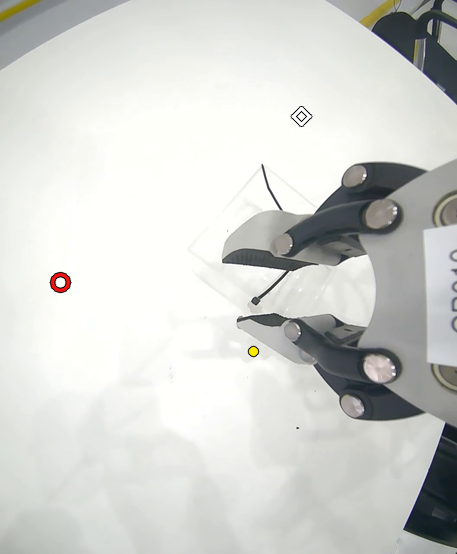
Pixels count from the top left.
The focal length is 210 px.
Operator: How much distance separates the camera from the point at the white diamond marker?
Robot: I'd say 24.8 cm.
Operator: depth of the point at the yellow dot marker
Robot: It's about 18.3 cm away.
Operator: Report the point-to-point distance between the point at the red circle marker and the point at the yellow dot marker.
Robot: 17.3 cm
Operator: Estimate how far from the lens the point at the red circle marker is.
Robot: Approximately 17.4 cm.
